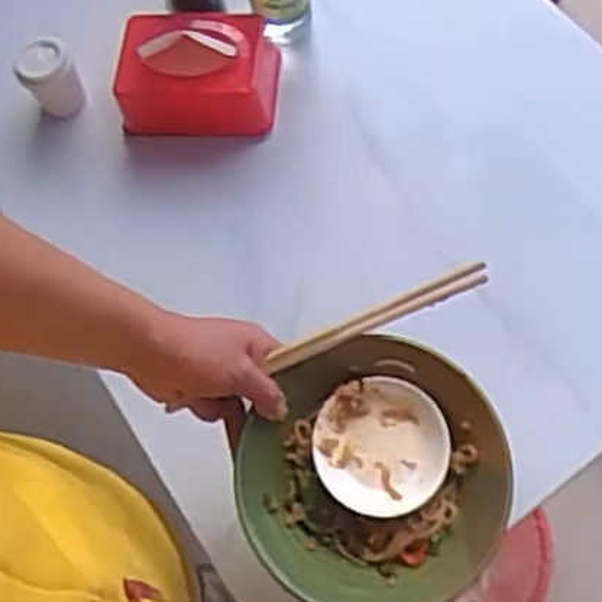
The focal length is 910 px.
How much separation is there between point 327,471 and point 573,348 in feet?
0.93

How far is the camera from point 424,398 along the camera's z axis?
694 mm

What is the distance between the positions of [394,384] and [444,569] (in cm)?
13.2

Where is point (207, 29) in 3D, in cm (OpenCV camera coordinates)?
(-9.4, -27.2, 88.2)

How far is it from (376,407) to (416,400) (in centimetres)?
3.0

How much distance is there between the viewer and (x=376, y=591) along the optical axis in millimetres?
656

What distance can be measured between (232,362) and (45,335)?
12.8 centimetres

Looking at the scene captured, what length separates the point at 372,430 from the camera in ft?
2.29

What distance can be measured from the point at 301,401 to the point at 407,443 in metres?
0.09

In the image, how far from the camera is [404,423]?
0.70 metres

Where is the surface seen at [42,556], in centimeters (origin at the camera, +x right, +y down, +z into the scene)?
(-12.7, 12.4, 47.1)

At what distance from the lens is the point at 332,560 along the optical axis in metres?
0.68

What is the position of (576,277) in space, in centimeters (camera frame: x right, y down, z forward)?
(27.5, -2.5, 90.5)

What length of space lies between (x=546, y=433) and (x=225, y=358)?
30.1cm

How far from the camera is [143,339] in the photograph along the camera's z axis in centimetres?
62.7

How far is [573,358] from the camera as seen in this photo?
2.709 feet

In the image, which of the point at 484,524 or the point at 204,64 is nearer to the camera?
the point at 484,524

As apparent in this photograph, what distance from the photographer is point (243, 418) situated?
0.69m

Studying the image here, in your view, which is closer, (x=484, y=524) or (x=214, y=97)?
(x=484, y=524)

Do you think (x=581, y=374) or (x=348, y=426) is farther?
(x=581, y=374)

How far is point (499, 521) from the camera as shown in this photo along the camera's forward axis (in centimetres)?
66.9
